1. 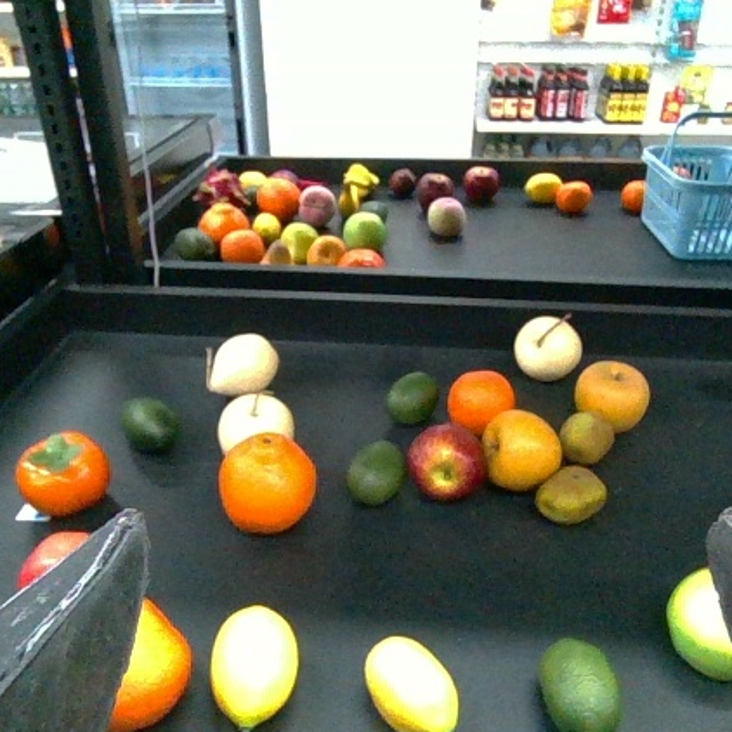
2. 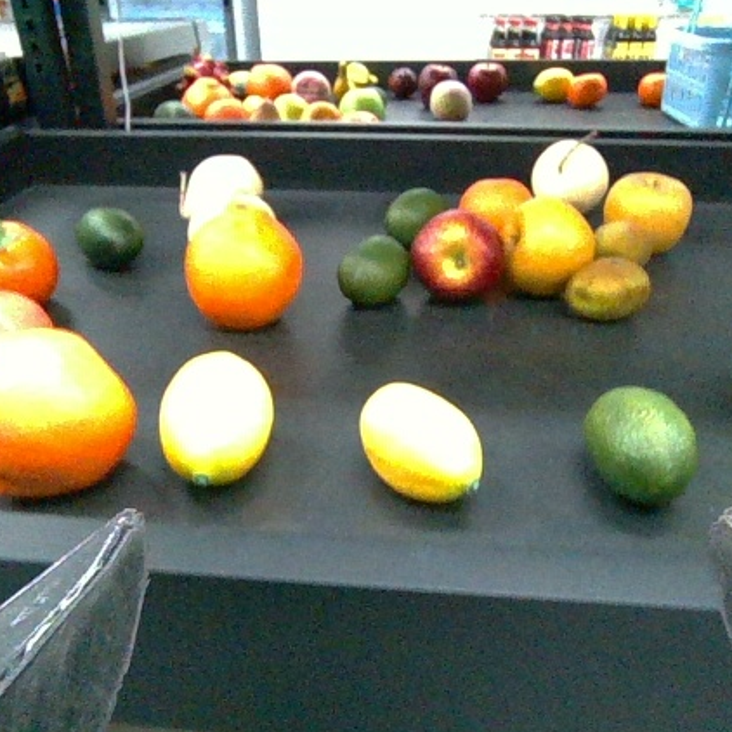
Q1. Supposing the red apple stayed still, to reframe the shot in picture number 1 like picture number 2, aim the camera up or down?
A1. down

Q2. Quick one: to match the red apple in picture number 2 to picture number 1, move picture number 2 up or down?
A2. down

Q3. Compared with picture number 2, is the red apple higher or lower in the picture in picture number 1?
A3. lower

